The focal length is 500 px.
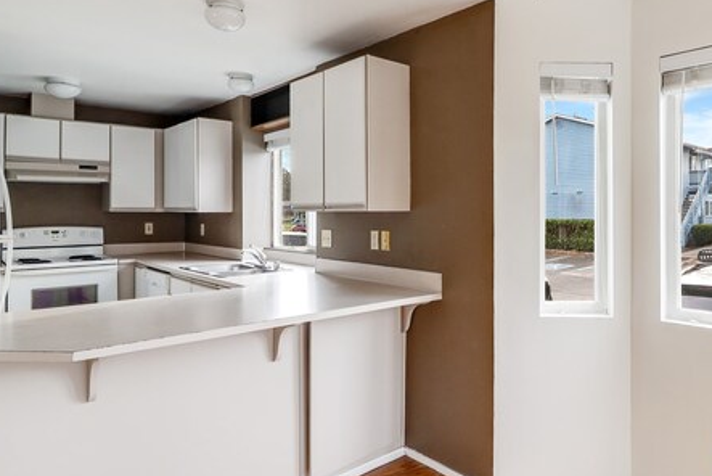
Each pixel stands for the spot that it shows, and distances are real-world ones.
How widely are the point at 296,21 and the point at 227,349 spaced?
168cm

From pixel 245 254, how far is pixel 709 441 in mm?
3484

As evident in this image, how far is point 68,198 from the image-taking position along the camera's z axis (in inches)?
192

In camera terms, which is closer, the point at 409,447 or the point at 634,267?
the point at 634,267

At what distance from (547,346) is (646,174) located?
903 millimetres

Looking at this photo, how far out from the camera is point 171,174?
4.72m

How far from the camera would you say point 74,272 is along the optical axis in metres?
4.28

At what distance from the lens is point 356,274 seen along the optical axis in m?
3.08

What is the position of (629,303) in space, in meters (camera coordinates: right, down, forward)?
(1.27, 0.30, 2.16)

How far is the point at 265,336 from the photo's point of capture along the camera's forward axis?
225 cm

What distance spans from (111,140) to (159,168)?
1.48 ft

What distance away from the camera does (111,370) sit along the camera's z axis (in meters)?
1.91

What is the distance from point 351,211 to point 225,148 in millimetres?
2032

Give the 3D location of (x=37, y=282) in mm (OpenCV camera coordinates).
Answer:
(-2372, 332, 4078)

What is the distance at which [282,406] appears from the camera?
230cm

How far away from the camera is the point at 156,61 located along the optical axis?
11.2 feet

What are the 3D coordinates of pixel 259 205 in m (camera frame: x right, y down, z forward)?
(-0.82, -0.29, 4.45)

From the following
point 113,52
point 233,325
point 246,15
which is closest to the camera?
point 233,325

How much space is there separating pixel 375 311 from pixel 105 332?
123cm

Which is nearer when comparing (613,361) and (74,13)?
(613,361)

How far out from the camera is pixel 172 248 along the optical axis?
5.45m

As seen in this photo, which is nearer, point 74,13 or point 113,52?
point 74,13

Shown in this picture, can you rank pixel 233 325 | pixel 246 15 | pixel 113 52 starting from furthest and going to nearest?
pixel 113 52, pixel 246 15, pixel 233 325
